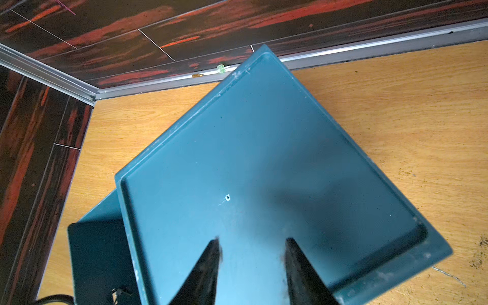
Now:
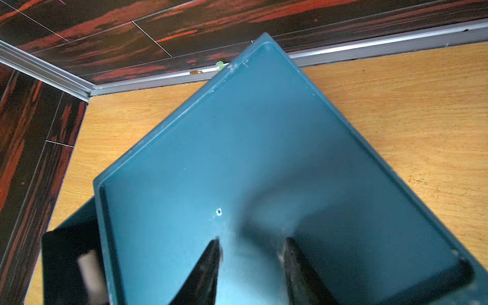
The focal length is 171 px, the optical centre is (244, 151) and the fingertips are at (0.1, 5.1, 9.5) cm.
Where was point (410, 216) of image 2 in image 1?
[380, 193]
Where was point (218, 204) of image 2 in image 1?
[226, 191]
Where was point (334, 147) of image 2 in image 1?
[321, 141]
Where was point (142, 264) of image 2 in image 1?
[163, 244]
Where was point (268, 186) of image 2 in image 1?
[268, 174]
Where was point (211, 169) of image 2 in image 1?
[219, 162]
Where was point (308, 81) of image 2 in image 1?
[300, 86]
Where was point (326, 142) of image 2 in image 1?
[315, 137]
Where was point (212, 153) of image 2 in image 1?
[220, 149]
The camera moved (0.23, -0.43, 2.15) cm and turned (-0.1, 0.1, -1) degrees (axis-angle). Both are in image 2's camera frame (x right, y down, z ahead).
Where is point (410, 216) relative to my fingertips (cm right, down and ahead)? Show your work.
Same point in image 1: (380, 193)
Lens distortion: small
With the camera's turn undone = (380, 193) rotated by (0.1, -0.1, 1) degrees = (379, 195)
Shift in x = 379 − 410 = -31 px
Pixels from centre = 379 − 244 = 135 px
Depth = (focal length × move right − pixels from centre × move ahead) ÷ shift = (171 × 0.23 − 135 × 2.15) ÷ (-31) = (39.33 − 290.25) ÷ (-31) = -250.92 ÷ (-31) = 8.1 cm
Right of the camera ≈ 7.9 cm
Down from the camera ≈ 2.9 cm
Offset = (right, down, depth) − fingertips = (7.9, 2.9, 8.1) − (0.1, 5.1, 9.5) = (7.8, -2.2, -1.4) cm
Would closing now pinch that exact spot? no
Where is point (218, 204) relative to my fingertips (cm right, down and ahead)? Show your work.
Same point in image 1: (226, 191)
Lens distortion: small
With the camera's turn undone = (226, 191) rotated by (0.1, -0.1, 1) degrees = (225, 190)
Shift in y = 190 − 204 = -14 px
Pixels from centre = 190 − 151 = 39 px
Depth = (focal length × move down − pixels from centre × move ahead) ÷ shift = (171 × (-0.43) − 39 × 2.15) ÷ (-14) = (-73.53 − 83.85) ÷ (-14) = -157.38 ÷ (-14) = 11.2 cm
Right of the camera ≈ -1.7 cm
Down from the camera ≈ 3.2 cm
Offset = (right, down, depth) − fingertips = (-1.7, 3.2, 11.2) − (0.1, 5.1, 9.5) = (-1.8, -1.9, 1.7) cm
Would closing now pinch that exact spot? no
